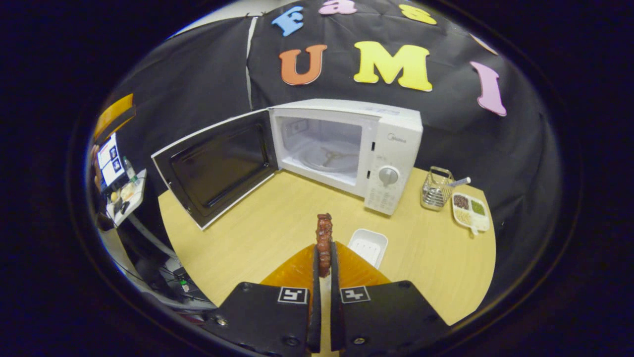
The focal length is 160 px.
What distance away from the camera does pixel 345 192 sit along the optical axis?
454 mm

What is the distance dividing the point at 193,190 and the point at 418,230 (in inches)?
21.90

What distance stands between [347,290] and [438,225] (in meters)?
0.41

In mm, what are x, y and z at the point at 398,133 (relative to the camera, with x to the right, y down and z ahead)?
(142, -100, 245)

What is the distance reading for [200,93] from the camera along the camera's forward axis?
62.6 centimetres

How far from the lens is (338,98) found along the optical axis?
0.67 metres

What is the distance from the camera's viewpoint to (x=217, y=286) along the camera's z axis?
207 millimetres

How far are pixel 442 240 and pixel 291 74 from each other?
3.406 ft

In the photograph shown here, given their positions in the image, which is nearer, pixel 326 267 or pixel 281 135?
pixel 326 267

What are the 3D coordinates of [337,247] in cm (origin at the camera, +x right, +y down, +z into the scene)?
(1.6, 6.3, 12.5)

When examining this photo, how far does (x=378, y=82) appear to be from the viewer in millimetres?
534

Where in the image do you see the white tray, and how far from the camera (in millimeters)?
(367, 247), 285 millimeters

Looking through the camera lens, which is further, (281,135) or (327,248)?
(281,135)

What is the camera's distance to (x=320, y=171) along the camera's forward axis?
471 millimetres

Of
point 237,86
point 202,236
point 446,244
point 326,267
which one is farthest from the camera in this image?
point 237,86

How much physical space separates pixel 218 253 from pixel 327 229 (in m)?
0.31

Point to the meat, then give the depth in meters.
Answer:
(324, 236), 0.130 meters

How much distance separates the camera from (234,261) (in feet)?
0.87

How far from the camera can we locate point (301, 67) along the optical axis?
0.63 m
